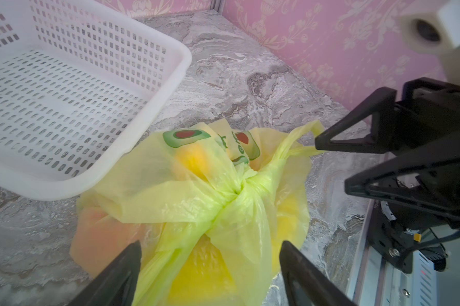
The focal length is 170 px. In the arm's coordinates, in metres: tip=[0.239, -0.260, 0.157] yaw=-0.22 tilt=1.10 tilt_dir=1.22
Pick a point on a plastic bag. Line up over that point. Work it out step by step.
Plastic bag: pixel (202, 194)
Spot straight below the gripper: (177, 269)
Offset right in the image: about 0.002 m
Offset up in the image: about 0.040 m
Image right, in the arm's axes = (cos(yaw), sin(yaw)) = (cos(-0.22), sin(-0.22)) = (0.976, -0.218)
Image up, in the arm's axes = (-sin(yaw), cos(yaw)) = (0.218, 0.976)
Move = offset right * image right + offset up * image up = 0.002 * (0.976, -0.218) + 0.040 * (0.218, 0.976) = (0.011, 0.039) m
Goal = tip + move = (0.239, -0.260) + (0.011, 0.039) = (0.250, -0.221) m
Distance to move = sqrt(0.011^2 + 0.039^2) = 0.041 m
Lined up before moving (within 0.02 m)? 0.041 >= 0.02, so no
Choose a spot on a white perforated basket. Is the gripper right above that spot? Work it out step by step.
White perforated basket: pixel (73, 75)
Spot straight below the gripper: (177, 269)
Offset right in the image: about -0.222 m
Offset up in the image: about 0.286 m
Image right, in the arm's axes = (cos(yaw), sin(yaw)) = (cos(-0.22), sin(-0.22)) = (0.976, -0.218)
Image up, in the arm's axes = (-sin(yaw), cos(yaw)) = (0.218, 0.976)
Move = offset right * image right + offset up * image up = -0.222 * (0.976, -0.218) + 0.286 * (0.218, 0.976) = (-0.154, 0.328) m
Goal = tip + move = (0.239, -0.260) + (-0.154, 0.328) = (0.085, 0.068) m
Distance to move = sqrt((-0.154)^2 + 0.328^2) = 0.362 m
Lined up (within 0.02 m)? 0.362 >= 0.02, so no
